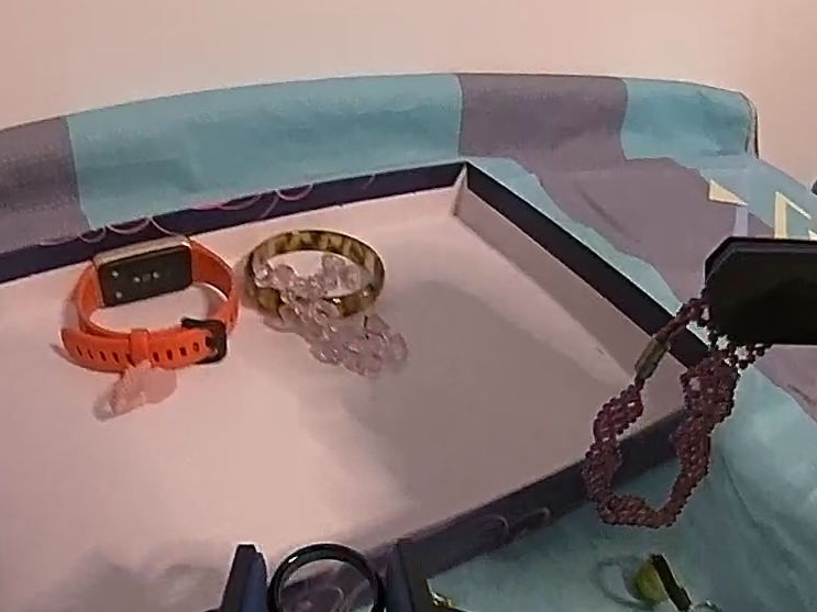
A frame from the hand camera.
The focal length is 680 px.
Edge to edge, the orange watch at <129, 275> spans 6.9 centimeters.
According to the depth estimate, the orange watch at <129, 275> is 27.3 centimeters from the camera.
